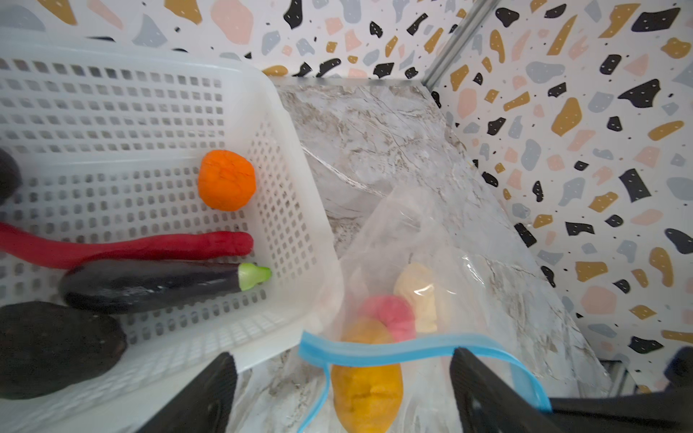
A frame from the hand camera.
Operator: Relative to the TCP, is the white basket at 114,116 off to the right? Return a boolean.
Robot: false
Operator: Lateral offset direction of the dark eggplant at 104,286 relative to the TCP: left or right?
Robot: left
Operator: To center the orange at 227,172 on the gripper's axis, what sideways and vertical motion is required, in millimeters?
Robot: left 118mm and up 21mm
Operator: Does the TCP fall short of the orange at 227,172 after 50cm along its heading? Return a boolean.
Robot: false
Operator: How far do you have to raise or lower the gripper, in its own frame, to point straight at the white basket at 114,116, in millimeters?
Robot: up 73mm
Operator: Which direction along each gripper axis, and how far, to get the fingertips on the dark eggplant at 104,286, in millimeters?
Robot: left 186mm, down 37mm and forward 93mm
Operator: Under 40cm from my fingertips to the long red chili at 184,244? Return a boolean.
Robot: true
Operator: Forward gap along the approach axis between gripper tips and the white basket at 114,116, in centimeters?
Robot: 19.5cm
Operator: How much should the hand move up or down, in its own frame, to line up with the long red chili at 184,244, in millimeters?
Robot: down 36mm
